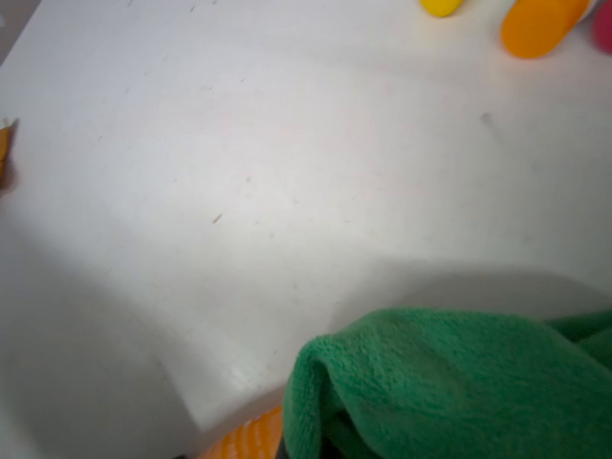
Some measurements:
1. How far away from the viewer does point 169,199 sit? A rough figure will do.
I'd say 18 cm.
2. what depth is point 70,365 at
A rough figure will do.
Close to 18 cm.
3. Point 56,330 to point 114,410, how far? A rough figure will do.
8 cm
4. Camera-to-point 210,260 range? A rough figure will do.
Maybe 16 cm.
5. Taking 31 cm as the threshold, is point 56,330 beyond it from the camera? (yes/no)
No.
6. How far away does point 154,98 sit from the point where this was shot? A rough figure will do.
It's roughly 21 cm from the lens.
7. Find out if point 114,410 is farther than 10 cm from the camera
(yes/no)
Yes.
